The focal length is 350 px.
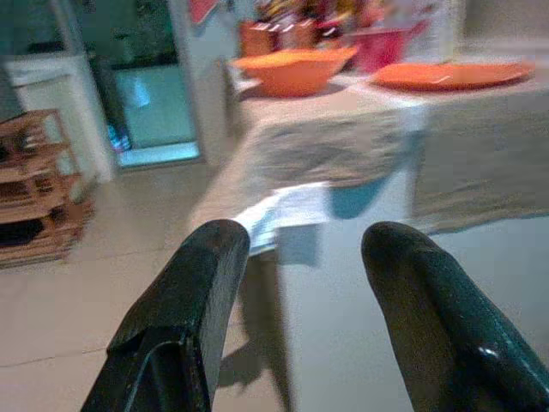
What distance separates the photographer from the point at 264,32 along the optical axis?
76.2 cm

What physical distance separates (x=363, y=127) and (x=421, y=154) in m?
0.098

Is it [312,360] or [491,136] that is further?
[312,360]

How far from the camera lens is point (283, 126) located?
1.334 feet

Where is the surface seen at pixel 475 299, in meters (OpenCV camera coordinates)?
(0.036, 0.017, 0.063)

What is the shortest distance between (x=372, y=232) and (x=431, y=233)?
1.570 ft

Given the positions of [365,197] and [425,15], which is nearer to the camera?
[365,197]

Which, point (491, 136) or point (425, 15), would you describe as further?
point (425, 15)

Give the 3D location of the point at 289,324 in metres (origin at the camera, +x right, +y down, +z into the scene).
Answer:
(0.021, 0.198, 0.587)

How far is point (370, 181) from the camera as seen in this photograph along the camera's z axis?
44.6 cm

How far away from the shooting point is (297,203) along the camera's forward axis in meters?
0.445

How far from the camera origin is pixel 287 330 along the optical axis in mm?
595

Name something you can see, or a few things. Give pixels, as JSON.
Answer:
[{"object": "bowl", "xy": [292, 69]}]

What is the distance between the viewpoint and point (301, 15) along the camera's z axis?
2.506ft

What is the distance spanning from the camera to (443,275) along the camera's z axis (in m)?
0.070

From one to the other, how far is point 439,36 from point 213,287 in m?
0.842

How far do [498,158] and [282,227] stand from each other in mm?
313

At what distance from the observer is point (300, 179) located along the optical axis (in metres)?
0.442
